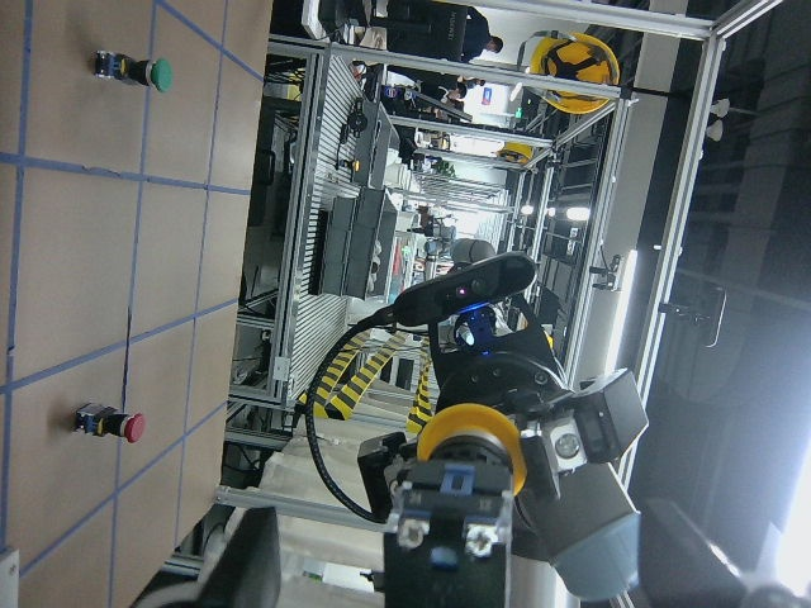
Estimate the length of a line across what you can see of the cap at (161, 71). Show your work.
Actual size ~ 3.9 cm
Edge pixels: (161, 58), (161, 91)
Size in the image = 91 - 58 = 33 px
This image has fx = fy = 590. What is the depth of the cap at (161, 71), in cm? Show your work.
Distance = focal length * actual size / size in the image = 590 * 3.9 / 33 = 69.7 cm
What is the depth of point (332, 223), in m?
1.99
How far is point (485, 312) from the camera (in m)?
0.36
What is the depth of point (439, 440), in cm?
27.4
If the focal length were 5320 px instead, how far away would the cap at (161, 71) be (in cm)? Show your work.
Distance = focal length * actual size / size in the image = 5320 * 3.9 / 33 = 628.7 cm
